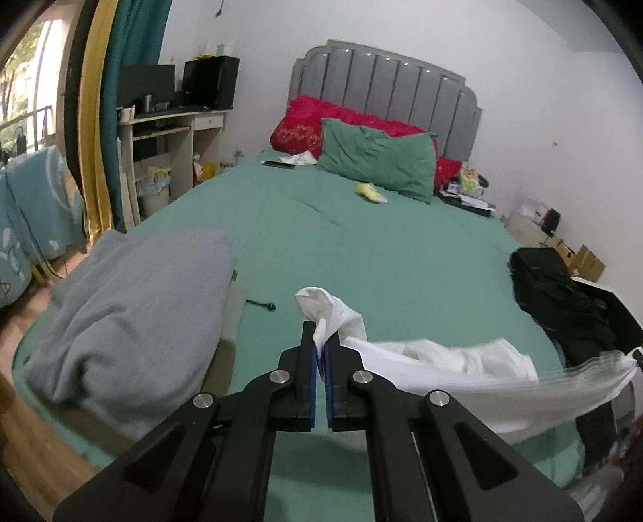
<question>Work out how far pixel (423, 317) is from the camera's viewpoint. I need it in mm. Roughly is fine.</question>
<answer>463mm.</answer>
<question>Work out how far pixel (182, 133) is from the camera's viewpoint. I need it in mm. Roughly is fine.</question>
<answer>1353mm.</answer>
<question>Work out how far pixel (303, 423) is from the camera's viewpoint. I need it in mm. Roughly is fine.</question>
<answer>65mm.</answer>
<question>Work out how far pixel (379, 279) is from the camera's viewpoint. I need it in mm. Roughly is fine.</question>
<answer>541mm.</answer>
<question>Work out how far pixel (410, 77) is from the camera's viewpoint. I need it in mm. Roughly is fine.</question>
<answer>1321mm.</answer>
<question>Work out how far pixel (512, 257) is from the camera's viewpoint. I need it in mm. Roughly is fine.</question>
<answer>700mm.</answer>
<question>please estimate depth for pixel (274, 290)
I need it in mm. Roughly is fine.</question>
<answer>455mm.</answer>
